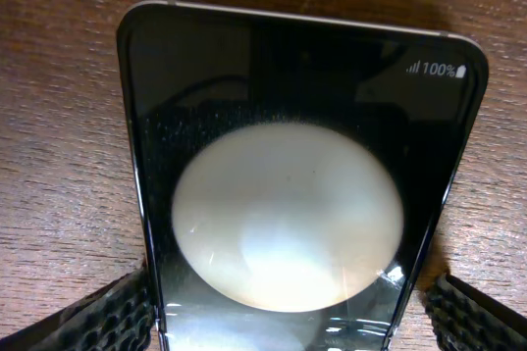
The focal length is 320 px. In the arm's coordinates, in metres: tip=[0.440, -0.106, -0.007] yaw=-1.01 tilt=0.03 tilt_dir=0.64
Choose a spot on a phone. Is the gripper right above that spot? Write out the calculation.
Phone: pixel (229, 69)
Where the gripper would land: (297, 289)
Offset right in the picture ~ -0.014 m
Offset up in the picture ~ 0.063 m
Picture right, in the arm's axes = (cos(yaw), sin(yaw)) = (cos(-1.01), sin(-1.01)) = (0.532, -0.847)
Picture up, in the arm's axes = (-sin(yaw), cos(yaw)) = (0.847, 0.532)
Move = offset right * picture right + offset up * picture up = -0.014 * (0.532, -0.847) + 0.063 * (0.847, 0.532) = (0.046, 0.045) m
Goal = tip + move = (0.440, -0.106) + (0.046, 0.045) = (0.486, -0.061) m
Distance to move = sqrt(0.046**2 + 0.045**2) = 0.064 m
Lined up (within 0.02 m)? 0.064 >= 0.02, so no
